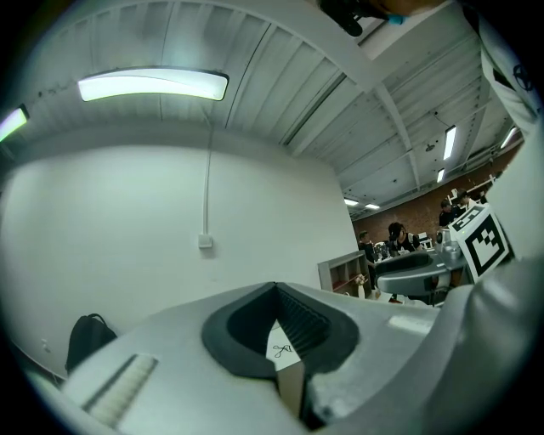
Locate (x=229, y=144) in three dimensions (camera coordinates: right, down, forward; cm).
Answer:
(-44.8, -77.1, 117.0)

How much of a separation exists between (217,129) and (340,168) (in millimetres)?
2238

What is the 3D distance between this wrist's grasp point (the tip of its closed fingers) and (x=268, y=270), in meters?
0.919

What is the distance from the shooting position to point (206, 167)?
3.181ft

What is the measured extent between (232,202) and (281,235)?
504 mm

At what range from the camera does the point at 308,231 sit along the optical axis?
130.3cm

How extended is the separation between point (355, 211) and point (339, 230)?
161.83 inches

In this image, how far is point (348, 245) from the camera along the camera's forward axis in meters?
1.612

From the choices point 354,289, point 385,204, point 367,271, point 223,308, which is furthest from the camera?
point 385,204

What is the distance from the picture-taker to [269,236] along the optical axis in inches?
41.69

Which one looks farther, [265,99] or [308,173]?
[308,173]

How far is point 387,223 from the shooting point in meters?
4.770

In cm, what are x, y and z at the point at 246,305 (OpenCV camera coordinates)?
(-1.6, 5.0, 6.6)

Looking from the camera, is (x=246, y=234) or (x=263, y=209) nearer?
(x=246, y=234)

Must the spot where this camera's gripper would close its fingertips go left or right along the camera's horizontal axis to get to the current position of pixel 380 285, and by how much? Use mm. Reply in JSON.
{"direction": "right", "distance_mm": 143}

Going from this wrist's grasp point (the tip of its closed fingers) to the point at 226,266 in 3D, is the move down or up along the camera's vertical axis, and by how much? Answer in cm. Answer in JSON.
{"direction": "down", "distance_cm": 27.0}

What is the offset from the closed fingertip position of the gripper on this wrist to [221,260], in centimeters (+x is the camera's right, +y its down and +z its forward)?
(-36.4, 22.8, 71.0)

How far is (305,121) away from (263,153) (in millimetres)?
641

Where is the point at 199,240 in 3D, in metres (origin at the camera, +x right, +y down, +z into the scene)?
(-0.476, 0.139, 0.752)

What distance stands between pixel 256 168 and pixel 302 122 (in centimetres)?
81.1

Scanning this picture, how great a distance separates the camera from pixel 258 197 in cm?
113.3

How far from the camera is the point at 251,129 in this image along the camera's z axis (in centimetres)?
131.2

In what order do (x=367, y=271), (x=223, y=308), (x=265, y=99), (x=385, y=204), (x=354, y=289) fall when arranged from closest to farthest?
(x=223, y=308) < (x=265, y=99) < (x=354, y=289) < (x=367, y=271) < (x=385, y=204)

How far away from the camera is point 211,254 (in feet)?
2.625

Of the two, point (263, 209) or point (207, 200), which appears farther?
point (263, 209)

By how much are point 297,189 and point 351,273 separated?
119.5 cm

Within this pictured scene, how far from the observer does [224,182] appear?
101.4 cm
